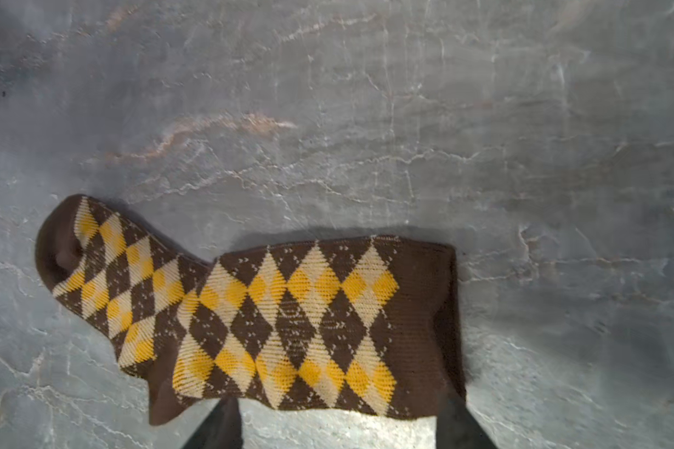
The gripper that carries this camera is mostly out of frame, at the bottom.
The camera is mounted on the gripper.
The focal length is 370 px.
Figure out the distance from the fingertips to the dark-brown argyle sock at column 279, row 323.
A: 9.6 centimeters
B: 32.5 centimeters
C: 17.7 centimeters
D: 59.7 centimeters
A
